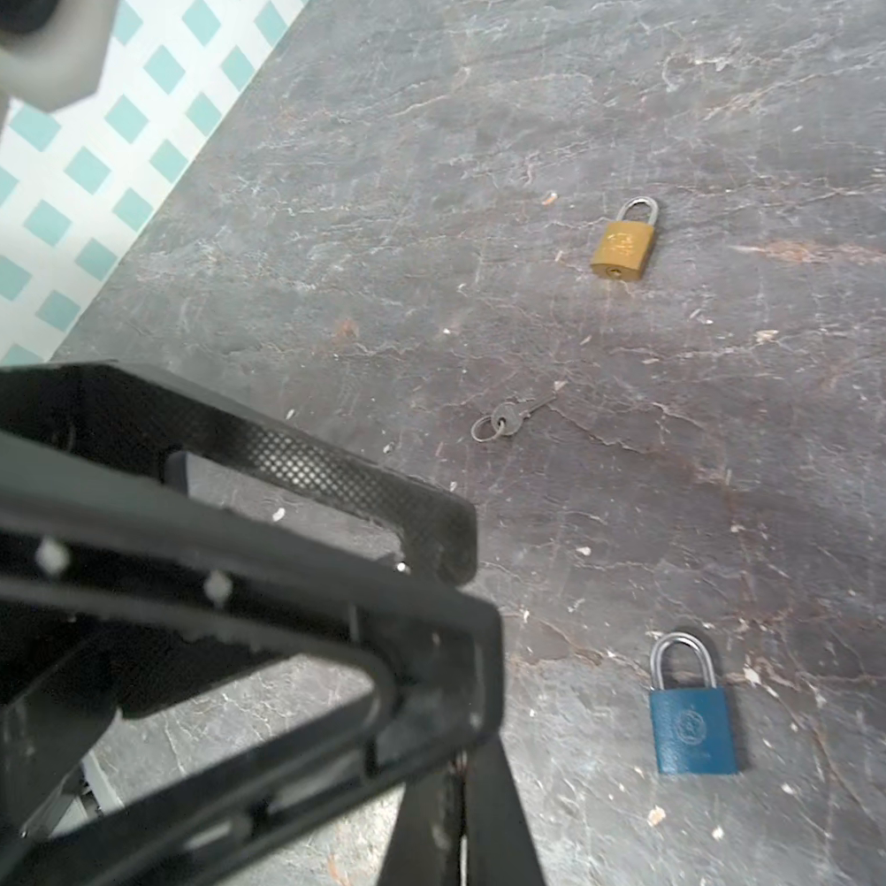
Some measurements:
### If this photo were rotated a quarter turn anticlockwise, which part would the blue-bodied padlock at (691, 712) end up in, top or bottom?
top

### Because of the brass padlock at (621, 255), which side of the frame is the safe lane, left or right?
left

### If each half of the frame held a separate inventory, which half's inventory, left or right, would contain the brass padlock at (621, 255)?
right

